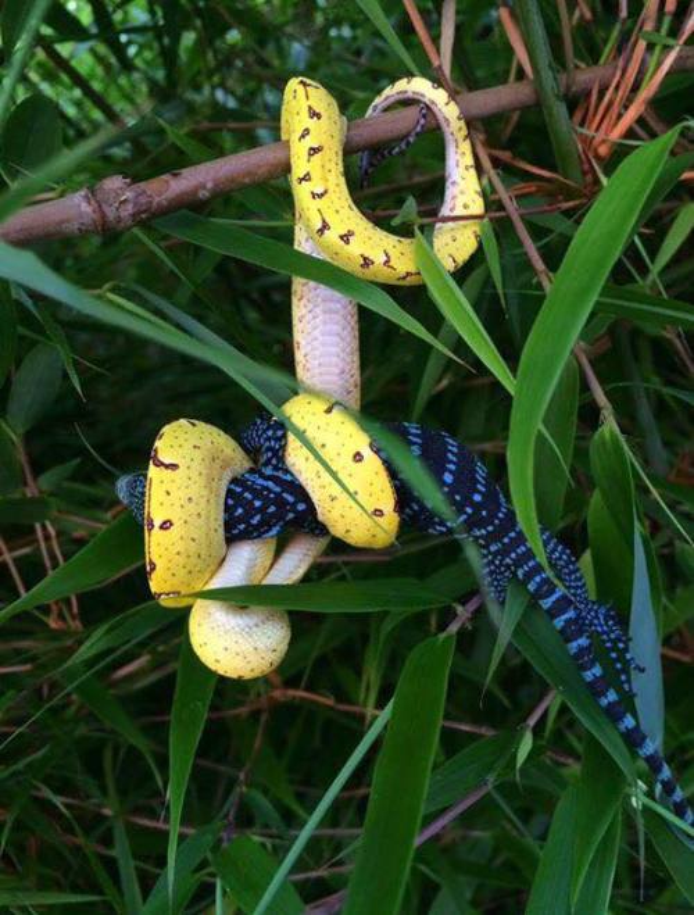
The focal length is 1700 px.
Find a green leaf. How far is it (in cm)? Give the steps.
Location: (575, 314)
Opposite edges: (521, 522), (671, 131)
Apparent span = sqrt((671 - 521)^2 + (522 - 131)^2) = 419 px
Real span ≈ 17.0 cm
Depth = focal length * real span / apparent span = 1700 * 17.0 / 419 = 69.0 cm
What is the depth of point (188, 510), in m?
0.72
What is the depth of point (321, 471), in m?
0.74
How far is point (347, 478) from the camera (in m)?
0.73
